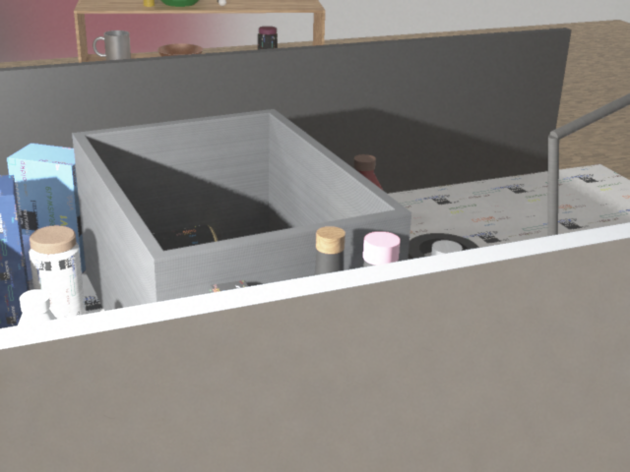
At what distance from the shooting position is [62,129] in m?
1.489

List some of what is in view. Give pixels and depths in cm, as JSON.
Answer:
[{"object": "jar", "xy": [58, 269], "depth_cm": 109.7}]

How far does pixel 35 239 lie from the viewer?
1094 mm

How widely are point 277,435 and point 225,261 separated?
359mm

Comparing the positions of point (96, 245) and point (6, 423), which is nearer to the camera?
point (6, 423)

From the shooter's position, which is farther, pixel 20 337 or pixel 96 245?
pixel 96 245

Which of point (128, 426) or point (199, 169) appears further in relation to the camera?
point (199, 169)

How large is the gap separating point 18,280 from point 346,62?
0.788m

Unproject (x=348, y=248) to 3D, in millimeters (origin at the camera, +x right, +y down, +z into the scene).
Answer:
(38, 14, 973)

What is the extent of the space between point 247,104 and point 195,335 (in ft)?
3.684

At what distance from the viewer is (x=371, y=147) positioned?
68.36 inches

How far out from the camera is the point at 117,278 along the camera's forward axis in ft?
3.508

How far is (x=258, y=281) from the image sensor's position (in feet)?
3.080

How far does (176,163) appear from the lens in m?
1.266

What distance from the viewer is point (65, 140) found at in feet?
4.916

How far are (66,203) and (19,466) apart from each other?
0.777 meters

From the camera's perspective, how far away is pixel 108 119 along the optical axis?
1512 millimetres

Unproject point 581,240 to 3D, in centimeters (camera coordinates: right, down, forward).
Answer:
(18.7, 0.3, 61.2)
